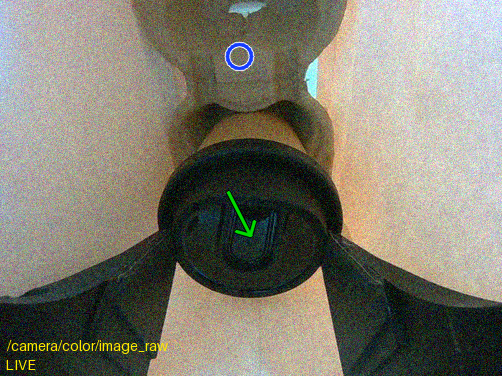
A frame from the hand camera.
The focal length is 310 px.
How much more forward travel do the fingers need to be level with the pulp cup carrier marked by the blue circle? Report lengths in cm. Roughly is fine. 9
